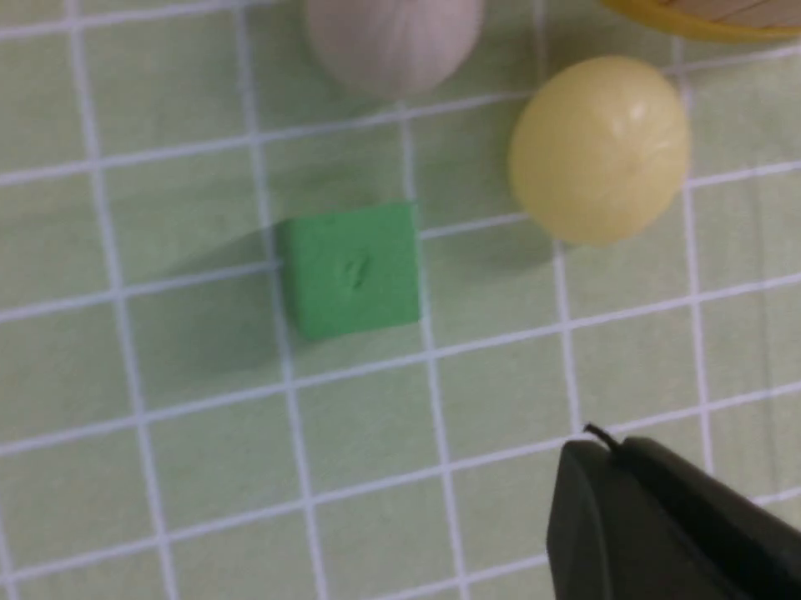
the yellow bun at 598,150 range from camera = 0.219 m
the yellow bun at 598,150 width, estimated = 0.055 m
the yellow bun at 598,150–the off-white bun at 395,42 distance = 0.067 m
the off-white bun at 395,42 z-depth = 0.212 m
